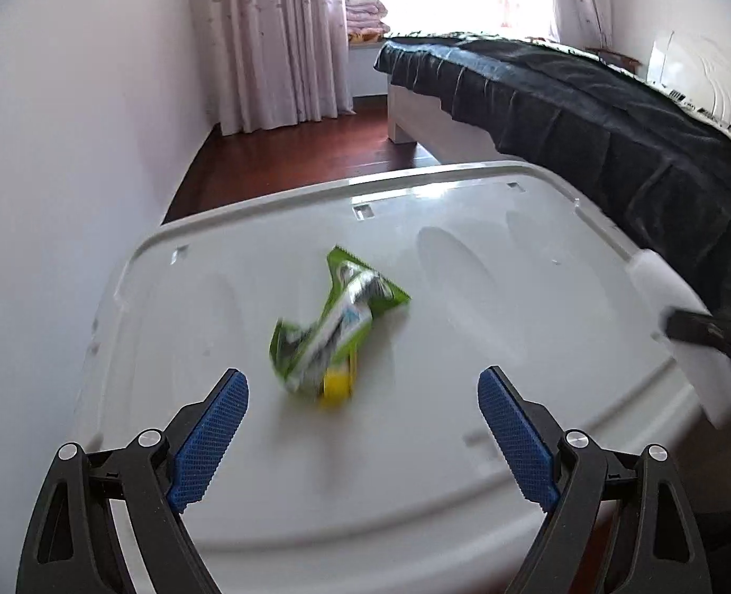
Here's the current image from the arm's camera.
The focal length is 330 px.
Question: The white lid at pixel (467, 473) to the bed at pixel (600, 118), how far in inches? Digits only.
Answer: 20.1

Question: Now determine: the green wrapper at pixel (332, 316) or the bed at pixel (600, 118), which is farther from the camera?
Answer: bed

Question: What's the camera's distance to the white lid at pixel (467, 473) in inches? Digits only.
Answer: 7.0

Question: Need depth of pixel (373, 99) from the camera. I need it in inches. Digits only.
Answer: 73.0

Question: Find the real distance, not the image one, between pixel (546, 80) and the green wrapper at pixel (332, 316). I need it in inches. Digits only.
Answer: 23.5

